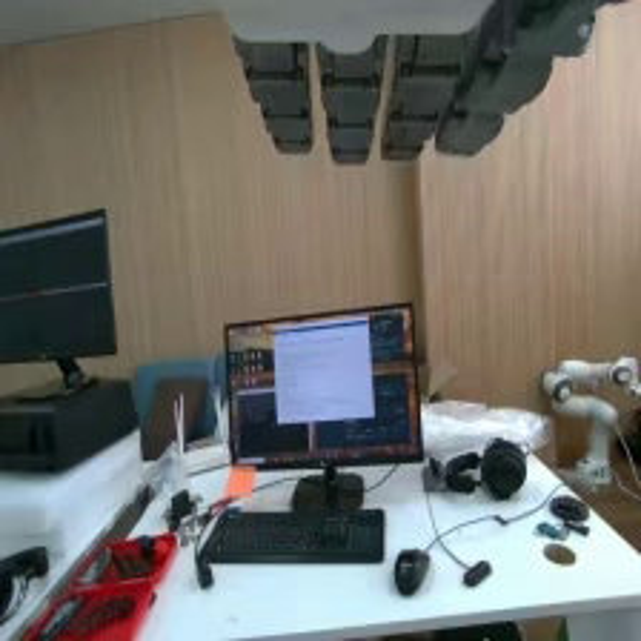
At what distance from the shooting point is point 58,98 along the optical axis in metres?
2.53

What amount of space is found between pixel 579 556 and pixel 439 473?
0.37 meters

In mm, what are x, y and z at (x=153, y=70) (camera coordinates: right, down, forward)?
(-1114, -1219, 2527)

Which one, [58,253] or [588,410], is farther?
[588,410]

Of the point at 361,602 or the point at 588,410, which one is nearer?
the point at 361,602

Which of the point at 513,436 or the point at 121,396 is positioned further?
the point at 121,396

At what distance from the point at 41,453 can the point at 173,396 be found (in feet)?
4.46

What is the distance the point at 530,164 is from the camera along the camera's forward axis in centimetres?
243.2

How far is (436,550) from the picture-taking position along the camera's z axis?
0.85m

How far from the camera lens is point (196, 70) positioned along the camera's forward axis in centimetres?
252.8

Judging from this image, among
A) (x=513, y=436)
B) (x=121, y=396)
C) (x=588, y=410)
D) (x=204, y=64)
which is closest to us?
(x=513, y=436)

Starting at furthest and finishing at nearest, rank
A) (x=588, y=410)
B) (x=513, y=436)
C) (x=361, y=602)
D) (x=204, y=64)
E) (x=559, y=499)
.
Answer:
(x=204, y=64) → (x=588, y=410) → (x=513, y=436) → (x=559, y=499) → (x=361, y=602)

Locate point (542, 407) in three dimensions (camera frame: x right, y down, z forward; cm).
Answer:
(139.3, 42.8, 249.3)

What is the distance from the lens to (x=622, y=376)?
88.93 inches

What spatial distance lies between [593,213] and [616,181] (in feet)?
0.67

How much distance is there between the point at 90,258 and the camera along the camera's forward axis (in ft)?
3.56

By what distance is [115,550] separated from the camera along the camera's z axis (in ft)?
3.07

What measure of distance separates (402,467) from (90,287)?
0.98m

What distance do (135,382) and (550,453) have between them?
2725mm

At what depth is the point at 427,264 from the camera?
7.957 feet

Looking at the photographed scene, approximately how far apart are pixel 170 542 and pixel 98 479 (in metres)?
0.33

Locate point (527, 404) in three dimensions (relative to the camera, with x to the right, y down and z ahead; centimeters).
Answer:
(129.6, 41.3, 248.6)

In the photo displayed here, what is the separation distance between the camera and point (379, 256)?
8.521 ft
